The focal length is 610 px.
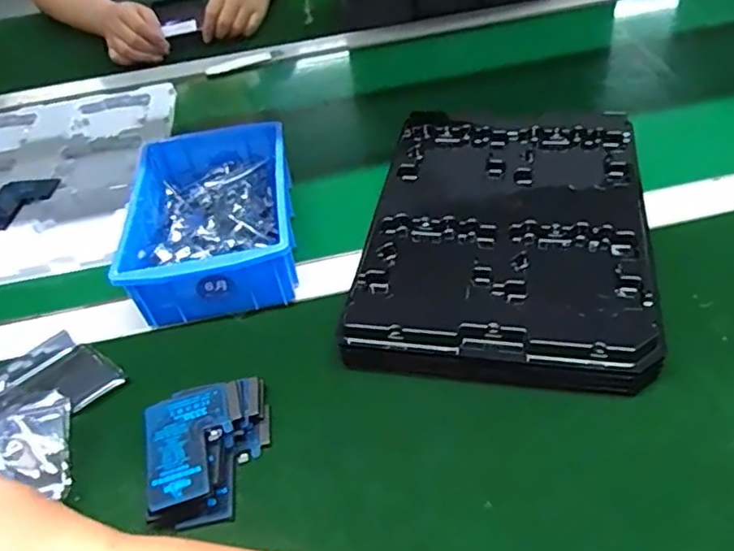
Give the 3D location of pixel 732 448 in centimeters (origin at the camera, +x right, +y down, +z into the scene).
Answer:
(22.1, 10.4, 36.5)

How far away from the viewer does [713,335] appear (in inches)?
16.80

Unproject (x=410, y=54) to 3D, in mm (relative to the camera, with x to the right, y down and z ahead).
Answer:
(60, -302, 841)

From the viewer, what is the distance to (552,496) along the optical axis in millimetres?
364

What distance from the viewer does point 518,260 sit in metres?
0.46

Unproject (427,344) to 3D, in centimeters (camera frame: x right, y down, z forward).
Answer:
(4.1, 4.7, 41.4)

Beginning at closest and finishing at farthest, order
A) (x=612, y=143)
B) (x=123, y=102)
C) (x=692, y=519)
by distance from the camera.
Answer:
(x=692, y=519), (x=612, y=143), (x=123, y=102)

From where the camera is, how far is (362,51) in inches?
33.71

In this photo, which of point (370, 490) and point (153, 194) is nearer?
point (370, 490)

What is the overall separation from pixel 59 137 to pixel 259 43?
307 mm

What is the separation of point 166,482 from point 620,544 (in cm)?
26.4

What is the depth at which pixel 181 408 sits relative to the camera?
1.327 ft

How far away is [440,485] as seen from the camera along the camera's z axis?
1.224 ft

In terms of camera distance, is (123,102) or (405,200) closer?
(405,200)

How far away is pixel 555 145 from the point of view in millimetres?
575

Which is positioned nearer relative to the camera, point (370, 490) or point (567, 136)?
point (370, 490)

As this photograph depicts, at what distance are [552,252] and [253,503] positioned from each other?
28.5 centimetres

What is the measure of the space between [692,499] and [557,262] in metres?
0.19

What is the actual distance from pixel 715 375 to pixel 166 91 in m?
0.69

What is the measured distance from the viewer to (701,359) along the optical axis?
0.41m

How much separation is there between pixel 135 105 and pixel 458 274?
0.53m

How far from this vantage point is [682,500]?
1.147 feet

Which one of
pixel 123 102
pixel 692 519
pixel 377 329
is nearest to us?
pixel 692 519
